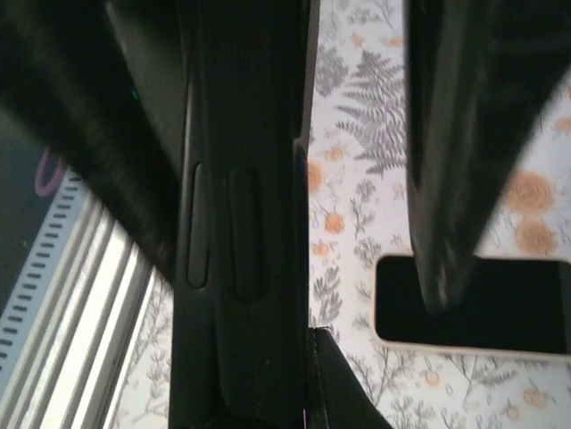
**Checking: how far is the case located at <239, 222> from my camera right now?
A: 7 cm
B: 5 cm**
B: 5 cm

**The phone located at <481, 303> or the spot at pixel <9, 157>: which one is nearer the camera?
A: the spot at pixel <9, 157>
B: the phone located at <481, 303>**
B: the phone located at <481, 303>

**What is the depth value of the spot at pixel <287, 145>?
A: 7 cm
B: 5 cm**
B: 5 cm

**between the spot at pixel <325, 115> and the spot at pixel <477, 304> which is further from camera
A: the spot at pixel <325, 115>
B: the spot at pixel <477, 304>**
A: the spot at pixel <325, 115>

